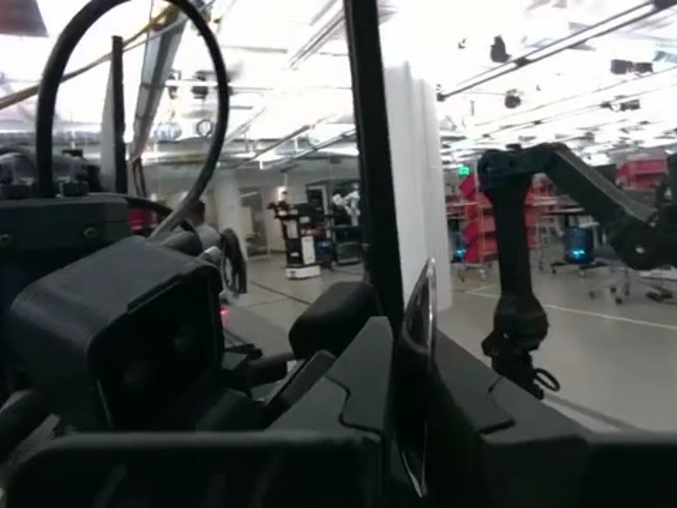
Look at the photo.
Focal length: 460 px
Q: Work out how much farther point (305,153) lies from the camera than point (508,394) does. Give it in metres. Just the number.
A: 5.32
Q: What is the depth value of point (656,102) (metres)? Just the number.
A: 4.58
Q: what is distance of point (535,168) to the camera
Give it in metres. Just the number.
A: 0.70
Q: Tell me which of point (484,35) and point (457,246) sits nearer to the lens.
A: point (484,35)
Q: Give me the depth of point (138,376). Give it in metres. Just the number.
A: 0.15
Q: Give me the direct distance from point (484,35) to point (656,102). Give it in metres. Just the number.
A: 1.96
